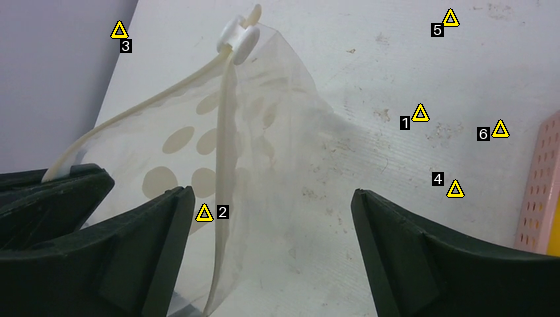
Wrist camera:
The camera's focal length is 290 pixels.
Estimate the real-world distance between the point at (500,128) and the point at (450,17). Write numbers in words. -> fourteen centimetres
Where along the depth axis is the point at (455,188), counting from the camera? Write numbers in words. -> thirty-one centimetres
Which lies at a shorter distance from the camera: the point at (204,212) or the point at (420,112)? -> the point at (420,112)
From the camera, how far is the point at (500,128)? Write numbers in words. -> thirty centimetres
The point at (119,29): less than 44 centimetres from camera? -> no
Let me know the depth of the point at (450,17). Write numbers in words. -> thirty-three centimetres
